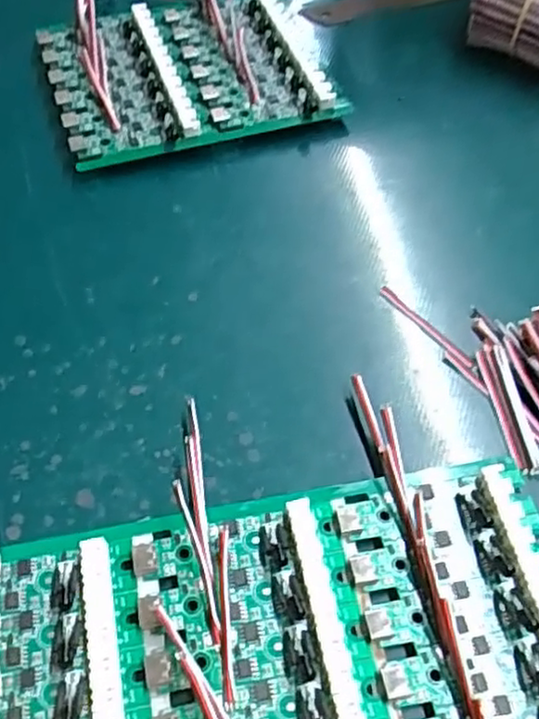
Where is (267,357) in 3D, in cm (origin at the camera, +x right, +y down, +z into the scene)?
(-0.1, -0.1, 26.0)

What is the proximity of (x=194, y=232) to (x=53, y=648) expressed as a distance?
16.3 centimetres

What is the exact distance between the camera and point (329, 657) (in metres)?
0.193

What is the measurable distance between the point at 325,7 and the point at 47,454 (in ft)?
0.918

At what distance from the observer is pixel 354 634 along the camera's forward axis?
0.202m

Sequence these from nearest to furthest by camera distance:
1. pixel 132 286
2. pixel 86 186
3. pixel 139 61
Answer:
1. pixel 132 286
2. pixel 86 186
3. pixel 139 61

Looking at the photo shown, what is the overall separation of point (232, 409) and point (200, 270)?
6.0cm

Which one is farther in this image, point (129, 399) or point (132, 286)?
point (132, 286)

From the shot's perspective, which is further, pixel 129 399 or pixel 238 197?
pixel 238 197

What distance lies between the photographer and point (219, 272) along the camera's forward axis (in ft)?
0.905

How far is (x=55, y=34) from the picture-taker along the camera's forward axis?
342mm

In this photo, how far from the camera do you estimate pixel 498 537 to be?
21.5cm

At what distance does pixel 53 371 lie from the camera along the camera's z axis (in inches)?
9.90

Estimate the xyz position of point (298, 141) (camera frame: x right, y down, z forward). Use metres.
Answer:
(0.013, -0.098, 0.325)

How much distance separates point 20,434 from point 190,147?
0.490ft

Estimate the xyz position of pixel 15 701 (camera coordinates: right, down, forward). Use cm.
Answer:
(-7.0, 9.4, 18.8)

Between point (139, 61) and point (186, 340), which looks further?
point (139, 61)

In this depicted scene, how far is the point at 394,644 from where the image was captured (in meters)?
0.199

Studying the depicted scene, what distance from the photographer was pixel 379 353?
26.1 cm

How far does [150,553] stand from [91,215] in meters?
0.151

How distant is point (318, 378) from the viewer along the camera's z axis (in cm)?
25.5

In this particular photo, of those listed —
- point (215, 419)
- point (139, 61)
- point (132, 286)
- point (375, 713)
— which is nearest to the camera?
point (375, 713)

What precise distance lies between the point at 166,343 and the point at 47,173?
10.8 centimetres
